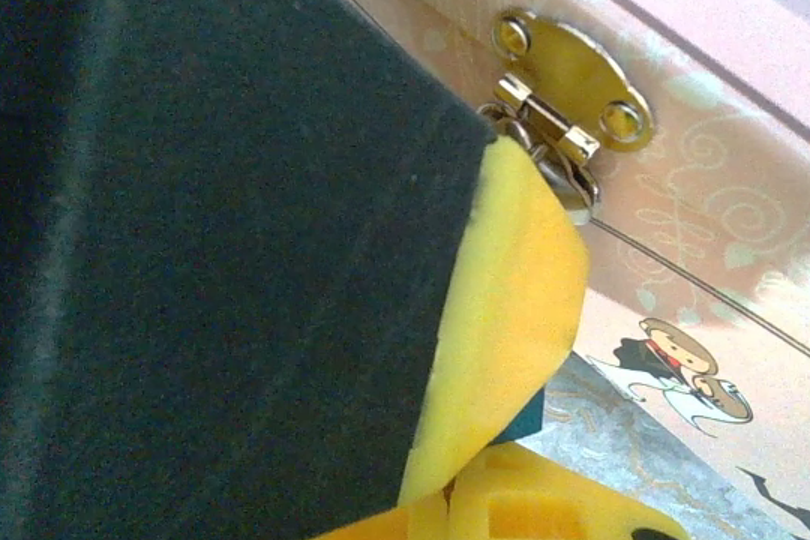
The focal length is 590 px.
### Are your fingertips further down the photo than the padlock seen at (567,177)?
Yes.

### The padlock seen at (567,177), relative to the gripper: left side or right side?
Looks like right.

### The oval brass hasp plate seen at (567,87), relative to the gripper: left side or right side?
Looks like right.

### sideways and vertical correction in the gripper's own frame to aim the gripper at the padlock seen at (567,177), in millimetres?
Move the gripper 17mm to the right and 45mm up.

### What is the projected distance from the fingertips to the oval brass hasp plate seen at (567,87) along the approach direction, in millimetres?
8mm or so.

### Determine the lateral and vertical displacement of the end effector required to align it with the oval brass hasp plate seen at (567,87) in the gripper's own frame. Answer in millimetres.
You'd move 15mm to the right and 58mm up.

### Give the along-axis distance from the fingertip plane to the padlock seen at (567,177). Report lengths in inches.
0.4in from the fingertips.

